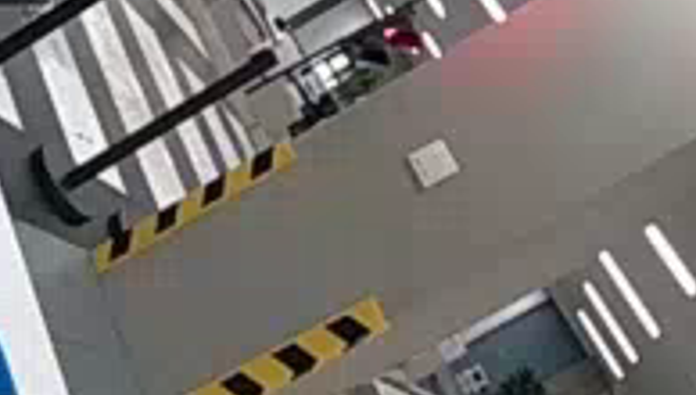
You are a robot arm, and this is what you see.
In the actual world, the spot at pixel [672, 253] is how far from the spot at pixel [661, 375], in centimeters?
286.5 centimeters.
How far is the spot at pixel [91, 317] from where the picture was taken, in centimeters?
243.5 centimeters.
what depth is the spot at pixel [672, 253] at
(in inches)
240.2 inches.
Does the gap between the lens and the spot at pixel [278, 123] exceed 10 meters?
No.
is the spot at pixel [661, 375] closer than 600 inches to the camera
Yes.
